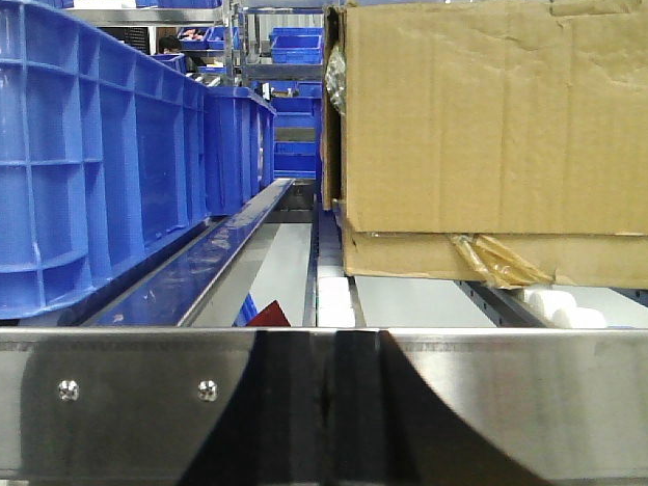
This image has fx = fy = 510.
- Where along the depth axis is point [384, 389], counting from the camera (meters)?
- It's 0.09 meters away.
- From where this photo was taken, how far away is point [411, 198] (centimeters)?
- 36 centimeters or so.
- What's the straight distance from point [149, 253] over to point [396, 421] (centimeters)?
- Roughly 36 centimeters in a straight line.
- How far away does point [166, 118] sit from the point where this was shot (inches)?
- Looks like 19 inches.
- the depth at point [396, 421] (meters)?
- The camera is 0.08 meters from point [396, 421].
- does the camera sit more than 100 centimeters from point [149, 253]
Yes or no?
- no
